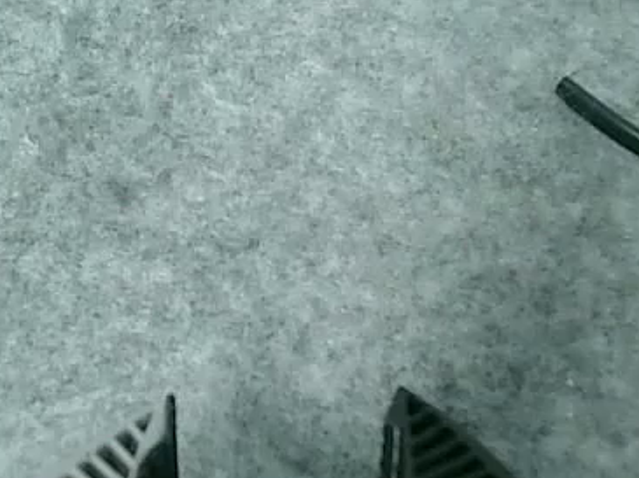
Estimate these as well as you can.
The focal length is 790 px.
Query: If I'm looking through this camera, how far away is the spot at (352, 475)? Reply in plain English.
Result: It's 14cm away.
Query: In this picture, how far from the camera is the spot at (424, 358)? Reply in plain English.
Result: Around 15cm.
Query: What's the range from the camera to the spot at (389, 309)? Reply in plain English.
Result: Depth: 15cm.
